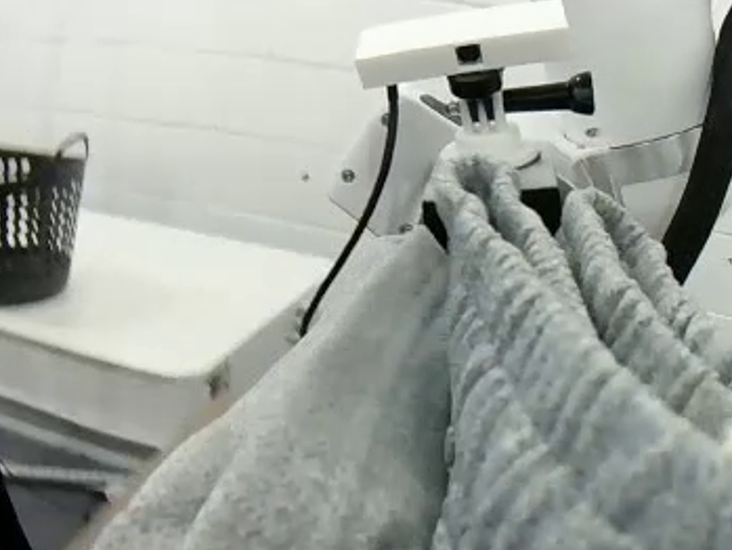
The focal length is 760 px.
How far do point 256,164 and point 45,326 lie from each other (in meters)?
0.968

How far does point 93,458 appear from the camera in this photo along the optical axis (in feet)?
6.794

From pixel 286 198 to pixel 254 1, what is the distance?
501 mm

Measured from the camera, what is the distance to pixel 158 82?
1877 mm

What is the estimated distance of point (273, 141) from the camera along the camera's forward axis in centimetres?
186.2

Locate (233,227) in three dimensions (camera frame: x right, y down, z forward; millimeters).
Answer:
(-338, -123, 1920)

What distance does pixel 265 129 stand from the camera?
1858 millimetres

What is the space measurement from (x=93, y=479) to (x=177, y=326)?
3.752 ft

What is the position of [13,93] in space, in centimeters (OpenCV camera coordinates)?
(-99.6, -52.4, 195.0)

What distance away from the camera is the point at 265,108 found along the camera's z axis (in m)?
1.849

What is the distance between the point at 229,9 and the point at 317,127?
378mm

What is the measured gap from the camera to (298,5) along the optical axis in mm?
1778

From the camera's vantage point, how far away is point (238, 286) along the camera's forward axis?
1252mm

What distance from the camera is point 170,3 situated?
1.818 meters

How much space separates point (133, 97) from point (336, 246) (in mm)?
669

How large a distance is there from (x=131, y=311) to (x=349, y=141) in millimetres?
888

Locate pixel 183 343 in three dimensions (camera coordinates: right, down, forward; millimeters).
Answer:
(-250, 89, 1016)

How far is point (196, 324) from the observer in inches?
42.59
